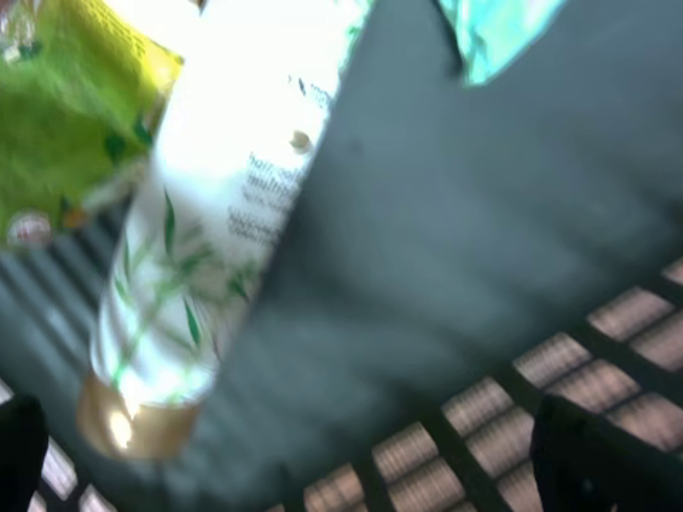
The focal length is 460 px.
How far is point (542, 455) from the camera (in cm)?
8.3
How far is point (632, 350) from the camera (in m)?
0.173
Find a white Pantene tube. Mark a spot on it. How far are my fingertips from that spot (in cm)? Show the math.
Where the fingertips would meet: at (277, 420), depth ≈ 9.5 cm
White Pantene tube: at (266, 59), depth ≈ 14.5 cm
Ahead = object depth - fingertip depth = 14.5 - 9.5 = 5.0 cm
Right of the fingertips ≈ -0.4 cm
Down from the fingertips ≈ -9.6 cm
Distance = sqrt(ahead^2 + right^2 + down^2) = sqrt(5.0^2 + (-0.4)^2 + (-9.6)^2) = 10.8 cm
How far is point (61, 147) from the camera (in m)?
0.157
